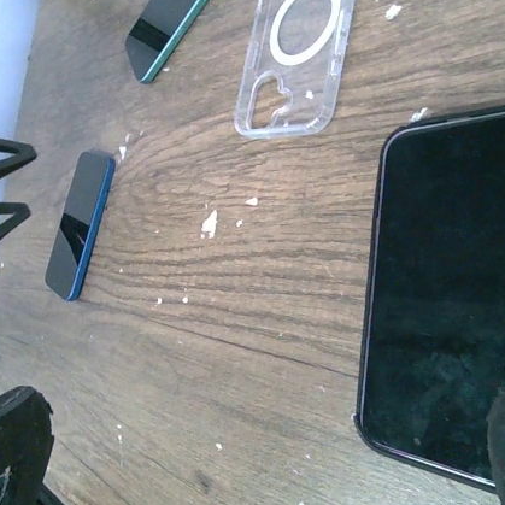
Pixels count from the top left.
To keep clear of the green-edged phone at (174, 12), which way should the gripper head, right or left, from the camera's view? right
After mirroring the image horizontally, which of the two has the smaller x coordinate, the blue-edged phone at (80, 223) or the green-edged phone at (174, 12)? the green-edged phone
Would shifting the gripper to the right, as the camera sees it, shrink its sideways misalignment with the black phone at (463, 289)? yes
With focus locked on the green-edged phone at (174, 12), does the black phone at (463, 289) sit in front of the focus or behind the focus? in front of the focus
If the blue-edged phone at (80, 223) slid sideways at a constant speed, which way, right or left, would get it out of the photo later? right
